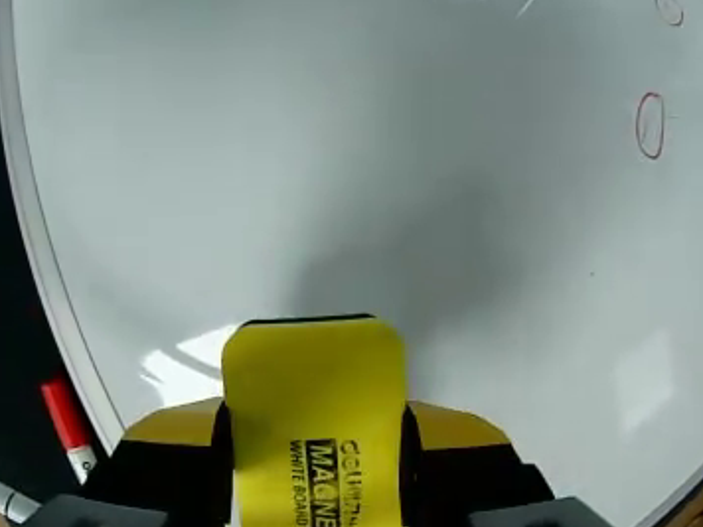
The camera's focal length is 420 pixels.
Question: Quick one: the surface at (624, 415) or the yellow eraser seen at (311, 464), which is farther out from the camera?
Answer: surface at (624, 415)

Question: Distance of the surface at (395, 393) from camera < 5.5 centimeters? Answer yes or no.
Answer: no

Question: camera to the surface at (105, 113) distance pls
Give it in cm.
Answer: 17.1

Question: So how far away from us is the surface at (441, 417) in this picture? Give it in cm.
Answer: 9.8

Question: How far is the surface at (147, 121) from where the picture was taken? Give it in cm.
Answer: 17.3

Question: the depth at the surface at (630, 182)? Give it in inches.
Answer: 7.7

